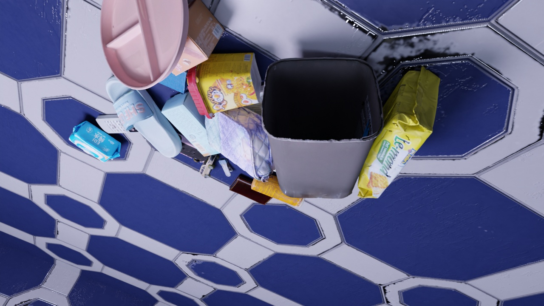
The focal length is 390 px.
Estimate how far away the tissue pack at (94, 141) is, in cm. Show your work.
Edge pixels: (73, 127), (119, 156)
Real span parallel to the image plane ≈ 15.4 cm
Span in pixels = √((119 − 73)² + (156 − 127)²) = 54 px
Depth = focal length × real span / span in pixels = 390 × 15.4 / 54 = 111.2 cm
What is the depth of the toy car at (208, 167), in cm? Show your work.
Edge pixels: (216, 154), (204, 178)
Real span parallel to the image plane ≈ 7.2 cm
Span in pixels = √((216 − 204)² + (178 − 154)²) = 27 px
Depth = focal length × real span / span in pixels = 390 × 7.2 / 27 = 104.0 cm
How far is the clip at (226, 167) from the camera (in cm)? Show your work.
Edge pixels: (220, 158), (230, 176)
Real span parallel to the image plane ≈ 5.6 cm
Span in pixels = √((230 − 220)² + (176 − 158)²) = 21 px
Depth = focal length × real span / span in pixels = 390 × 5.6 / 21 = 104.0 cm
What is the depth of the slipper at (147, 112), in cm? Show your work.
Edge pixels: (111, 76), (170, 157)
Real span parallel to the image plane ≈ 24.6 cm
Span in pixels = √((170 − 111)² + (157 − 76)²) = 100 px
Depth = focal length × real span / span in pixels = 390 × 24.6 / 100 = 95.9 cm
